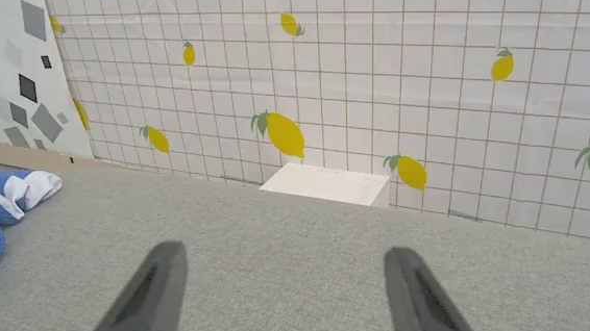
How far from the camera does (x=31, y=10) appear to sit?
3.904ft

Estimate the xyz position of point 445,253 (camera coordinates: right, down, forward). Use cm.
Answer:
(10.7, 6.4, 37.4)

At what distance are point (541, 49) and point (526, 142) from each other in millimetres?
143

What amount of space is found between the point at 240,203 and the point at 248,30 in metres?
0.587

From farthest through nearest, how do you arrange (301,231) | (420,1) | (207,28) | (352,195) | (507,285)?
(207,28)
(352,195)
(420,1)
(301,231)
(507,285)

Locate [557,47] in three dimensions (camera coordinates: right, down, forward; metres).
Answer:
(0.372, -0.167, 0.772)

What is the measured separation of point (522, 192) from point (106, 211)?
2.237 ft

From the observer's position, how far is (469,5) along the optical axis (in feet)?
2.637

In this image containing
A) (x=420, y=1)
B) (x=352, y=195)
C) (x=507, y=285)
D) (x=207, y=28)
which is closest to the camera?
(x=507, y=285)

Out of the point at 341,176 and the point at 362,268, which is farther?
the point at 341,176

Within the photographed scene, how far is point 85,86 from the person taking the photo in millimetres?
1228

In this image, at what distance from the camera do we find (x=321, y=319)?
0.309 meters

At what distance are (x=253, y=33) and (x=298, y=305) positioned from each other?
73.8 centimetres

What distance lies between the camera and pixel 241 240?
1.312 feet

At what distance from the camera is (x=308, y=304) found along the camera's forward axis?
12.64 inches

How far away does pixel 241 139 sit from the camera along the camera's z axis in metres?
1.096

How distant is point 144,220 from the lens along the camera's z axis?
0.447 m

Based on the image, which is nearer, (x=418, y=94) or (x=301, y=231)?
(x=301, y=231)

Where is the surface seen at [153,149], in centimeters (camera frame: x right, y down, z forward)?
(-33.9, -3.7, 122.4)

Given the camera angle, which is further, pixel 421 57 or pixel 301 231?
pixel 421 57

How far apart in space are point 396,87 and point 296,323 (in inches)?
25.91

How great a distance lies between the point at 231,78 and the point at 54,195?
1.888 ft

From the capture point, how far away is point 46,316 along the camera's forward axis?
0.329 metres
